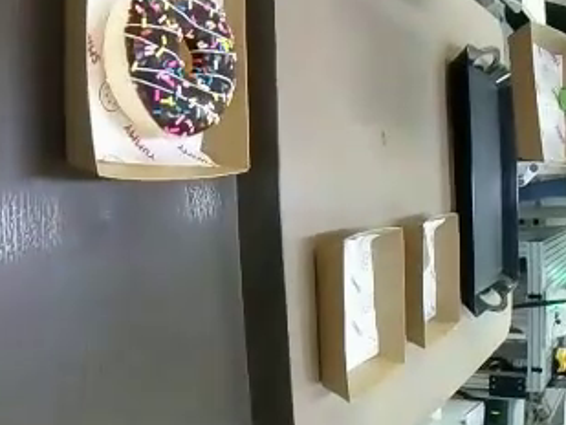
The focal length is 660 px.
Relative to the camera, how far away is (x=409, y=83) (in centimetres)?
75.8

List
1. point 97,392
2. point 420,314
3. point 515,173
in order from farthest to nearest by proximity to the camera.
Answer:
point 515,173 > point 420,314 > point 97,392

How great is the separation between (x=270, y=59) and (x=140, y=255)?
6.64 inches

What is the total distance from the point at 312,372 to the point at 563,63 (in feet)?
1.34

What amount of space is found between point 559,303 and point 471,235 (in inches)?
69.14

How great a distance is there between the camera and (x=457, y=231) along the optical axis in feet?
2.70

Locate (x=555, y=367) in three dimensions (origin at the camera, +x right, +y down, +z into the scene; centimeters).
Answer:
(110.9, 62.7, 249.2)

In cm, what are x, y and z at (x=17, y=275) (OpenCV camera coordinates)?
(-13.3, 2.9, 31.2)

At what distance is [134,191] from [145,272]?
0.05 metres

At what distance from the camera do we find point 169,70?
0.35 meters

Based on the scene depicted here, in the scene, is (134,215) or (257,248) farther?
(257,248)

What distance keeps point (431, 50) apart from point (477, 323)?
432 mm

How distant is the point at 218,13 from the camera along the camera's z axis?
39.2cm

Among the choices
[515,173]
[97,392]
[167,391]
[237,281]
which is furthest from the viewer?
[515,173]

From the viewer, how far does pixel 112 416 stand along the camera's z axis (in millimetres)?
360

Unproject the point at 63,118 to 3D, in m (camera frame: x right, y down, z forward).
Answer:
(-0.118, -0.051, 0.340)

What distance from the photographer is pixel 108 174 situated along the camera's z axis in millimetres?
325

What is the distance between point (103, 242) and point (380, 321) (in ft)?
1.23

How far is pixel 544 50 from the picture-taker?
611mm

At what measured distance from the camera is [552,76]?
624 millimetres

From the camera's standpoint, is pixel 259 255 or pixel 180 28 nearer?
pixel 180 28

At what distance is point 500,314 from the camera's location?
1.11 metres

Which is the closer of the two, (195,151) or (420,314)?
(195,151)
